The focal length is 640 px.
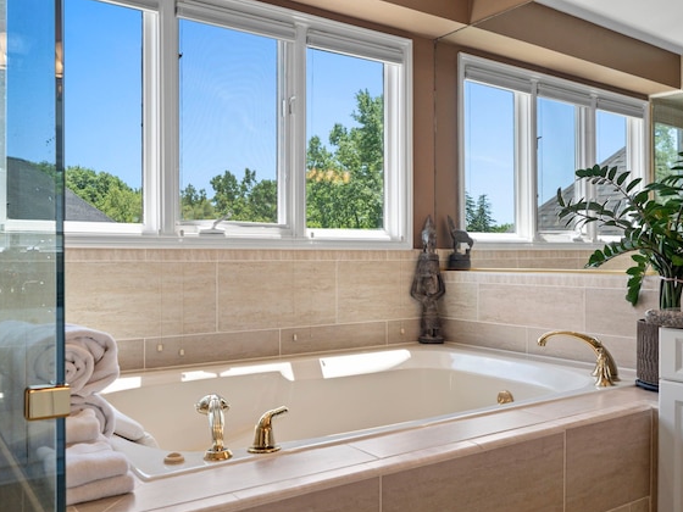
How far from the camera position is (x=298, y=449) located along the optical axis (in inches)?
57.8

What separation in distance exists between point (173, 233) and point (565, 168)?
174cm

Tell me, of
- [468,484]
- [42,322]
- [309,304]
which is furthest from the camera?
[309,304]

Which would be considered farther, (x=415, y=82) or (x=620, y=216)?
(x=415, y=82)

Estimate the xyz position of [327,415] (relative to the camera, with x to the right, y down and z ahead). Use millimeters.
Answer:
(-56, 644, 2599)

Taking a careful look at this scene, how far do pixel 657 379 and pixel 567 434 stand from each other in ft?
2.02

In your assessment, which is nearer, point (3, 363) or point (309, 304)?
point (3, 363)

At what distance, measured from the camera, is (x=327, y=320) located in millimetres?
2998

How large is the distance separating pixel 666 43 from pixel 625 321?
1.08 metres

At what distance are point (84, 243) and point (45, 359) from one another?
59.2 inches

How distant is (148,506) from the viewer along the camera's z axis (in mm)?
1138

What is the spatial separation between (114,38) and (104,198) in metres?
0.64

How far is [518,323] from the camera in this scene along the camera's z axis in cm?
295

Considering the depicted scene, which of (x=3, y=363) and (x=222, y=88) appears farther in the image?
(x=222, y=88)

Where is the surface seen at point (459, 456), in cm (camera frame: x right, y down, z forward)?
(26, 45, 144)

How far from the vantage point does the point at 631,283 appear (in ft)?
7.85

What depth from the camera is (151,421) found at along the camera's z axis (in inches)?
88.7

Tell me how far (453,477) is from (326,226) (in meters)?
1.84

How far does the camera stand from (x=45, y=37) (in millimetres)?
972

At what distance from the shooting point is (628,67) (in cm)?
256

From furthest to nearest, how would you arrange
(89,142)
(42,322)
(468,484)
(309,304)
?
(309,304) > (89,142) > (468,484) > (42,322)

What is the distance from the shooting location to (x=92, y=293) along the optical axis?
2.40 meters

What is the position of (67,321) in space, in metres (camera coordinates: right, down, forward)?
(-0.98, 0.23, 2.33)
